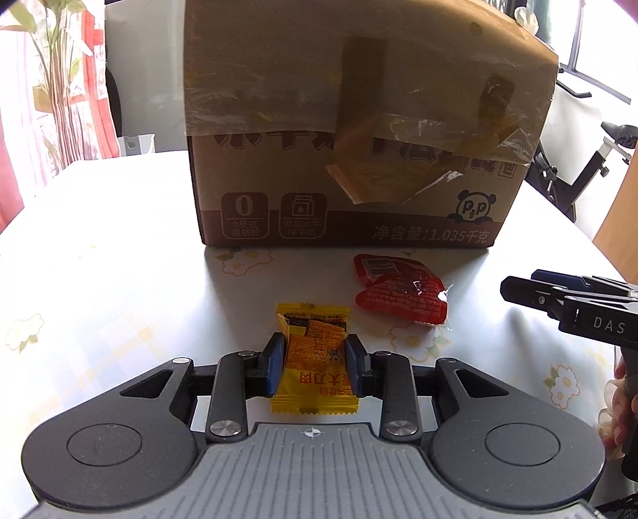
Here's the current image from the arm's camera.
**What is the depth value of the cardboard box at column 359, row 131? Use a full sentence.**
Relative to the camera, the cardboard box at column 359, row 131 sits at a depth of 182 millimetres.

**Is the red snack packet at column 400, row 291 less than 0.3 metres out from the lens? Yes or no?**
yes

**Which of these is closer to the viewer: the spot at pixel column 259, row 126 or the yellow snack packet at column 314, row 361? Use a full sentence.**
Comparing the spot at pixel column 259, row 126 and the yellow snack packet at column 314, row 361, the smaller distance from the camera belongs to the yellow snack packet at column 314, row 361.

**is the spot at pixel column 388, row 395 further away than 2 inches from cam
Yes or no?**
yes

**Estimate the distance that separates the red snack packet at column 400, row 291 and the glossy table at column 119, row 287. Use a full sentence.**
Going straight from the red snack packet at column 400, row 291 to the glossy table at column 119, row 287 covers 212 millimetres.

